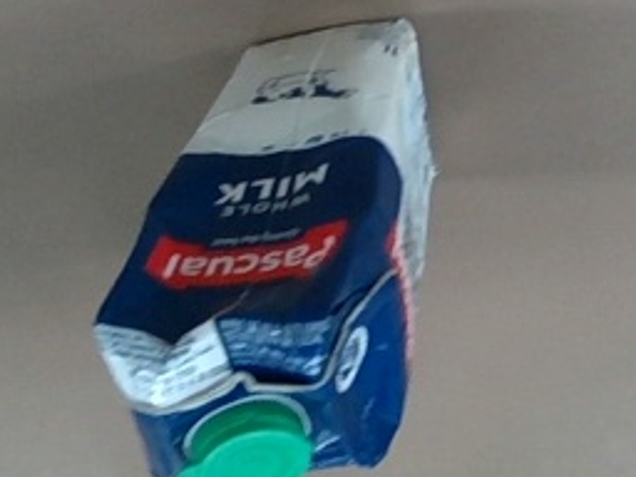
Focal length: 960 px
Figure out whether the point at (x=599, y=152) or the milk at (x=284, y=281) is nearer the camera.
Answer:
the milk at (x=284, y=281)
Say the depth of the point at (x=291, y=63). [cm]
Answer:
37.0 cm
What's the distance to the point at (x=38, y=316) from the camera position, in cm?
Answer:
51.6 cm
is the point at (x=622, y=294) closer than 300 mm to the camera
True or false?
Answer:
false
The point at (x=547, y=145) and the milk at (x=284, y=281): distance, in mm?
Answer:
208 mm
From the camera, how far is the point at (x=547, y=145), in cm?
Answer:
42.0 cm
